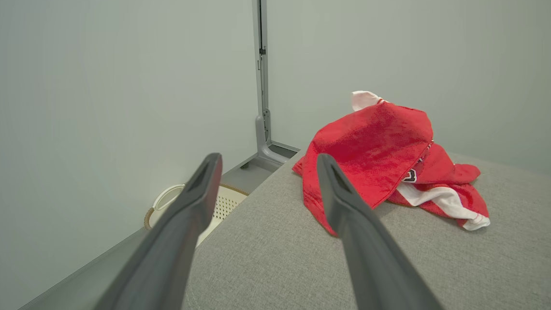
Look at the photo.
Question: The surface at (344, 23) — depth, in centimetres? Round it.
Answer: About 74 cm

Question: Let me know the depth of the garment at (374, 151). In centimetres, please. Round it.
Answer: About 32 cm

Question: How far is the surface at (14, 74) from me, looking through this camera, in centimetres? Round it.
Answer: About 35 cm

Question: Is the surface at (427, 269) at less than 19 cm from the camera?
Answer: No

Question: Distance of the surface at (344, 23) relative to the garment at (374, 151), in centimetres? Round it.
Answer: About 58 cm

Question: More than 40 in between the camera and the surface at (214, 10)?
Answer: No

